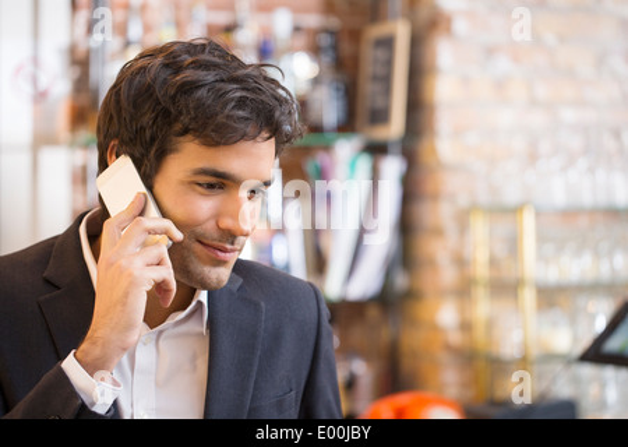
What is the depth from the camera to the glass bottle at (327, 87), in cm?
268.8
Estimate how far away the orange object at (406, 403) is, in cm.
182.0
